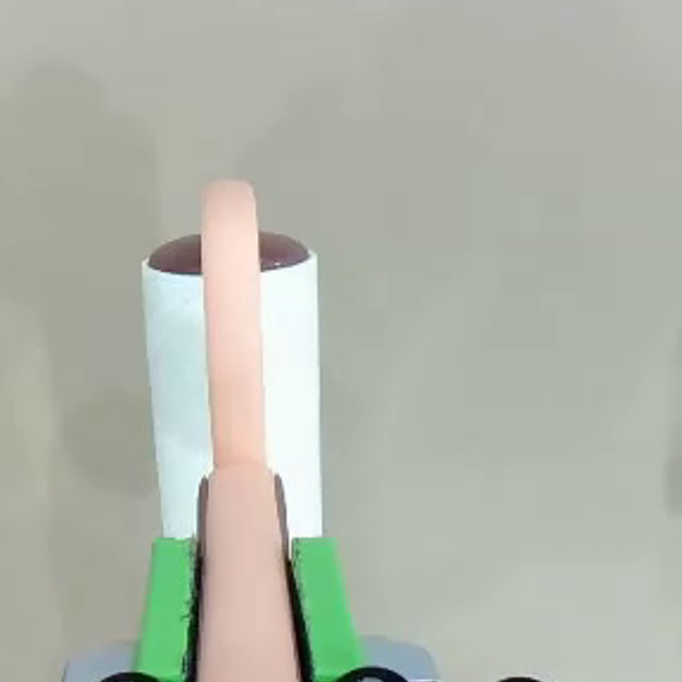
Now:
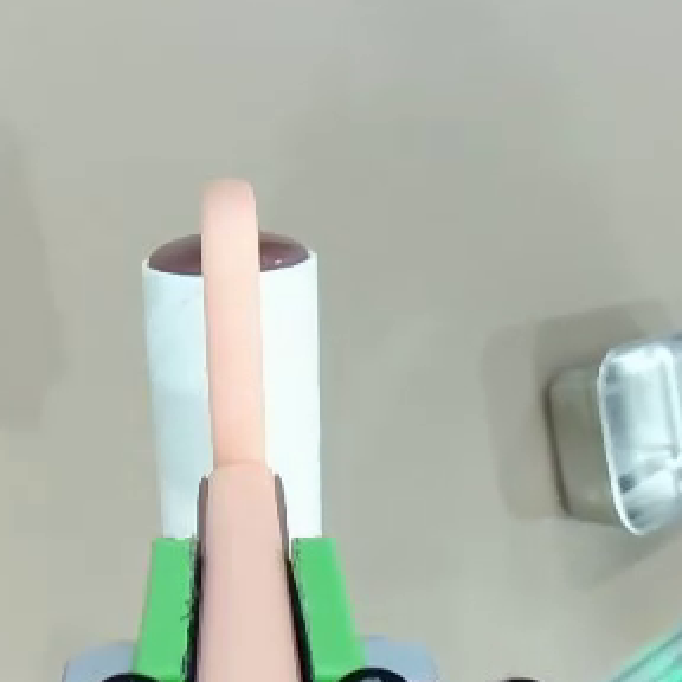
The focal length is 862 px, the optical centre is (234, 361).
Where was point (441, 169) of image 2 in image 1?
[668, 126]
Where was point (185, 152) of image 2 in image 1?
[441, 59]
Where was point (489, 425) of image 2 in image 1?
[666, 412]
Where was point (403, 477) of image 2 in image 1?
[588, 461]
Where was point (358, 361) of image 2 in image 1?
[571, 328]
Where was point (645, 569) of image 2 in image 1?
out of view
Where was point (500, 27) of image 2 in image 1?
out of view
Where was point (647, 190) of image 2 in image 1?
out of view
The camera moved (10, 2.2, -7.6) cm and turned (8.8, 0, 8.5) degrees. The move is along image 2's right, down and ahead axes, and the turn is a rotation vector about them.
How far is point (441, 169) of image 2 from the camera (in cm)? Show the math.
Match in image 1: (668, 126)
Lens distortion: too large to triangulate
Depth ≈ 54.0 cm
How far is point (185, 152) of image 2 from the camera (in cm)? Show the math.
Match in image 1: (441, 59)
Lens distortion: too large to triangulate
Depth ≈ 44.9 cm
